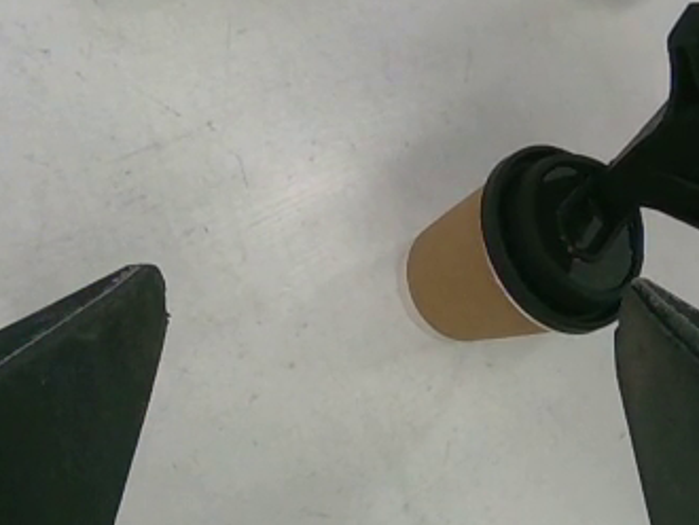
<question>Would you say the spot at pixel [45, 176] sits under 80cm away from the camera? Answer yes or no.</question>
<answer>Yes</answer>
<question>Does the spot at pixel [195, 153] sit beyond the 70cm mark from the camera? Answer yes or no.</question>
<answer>No</answer>
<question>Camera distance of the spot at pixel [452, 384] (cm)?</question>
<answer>About 44.0cm</answer>
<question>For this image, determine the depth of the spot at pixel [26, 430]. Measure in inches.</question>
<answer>About 4.1in</answer>
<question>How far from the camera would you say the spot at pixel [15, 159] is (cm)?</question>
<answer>About 35.9cm</answer>
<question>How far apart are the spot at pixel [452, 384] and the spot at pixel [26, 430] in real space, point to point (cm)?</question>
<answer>About 35.1cm</answer>
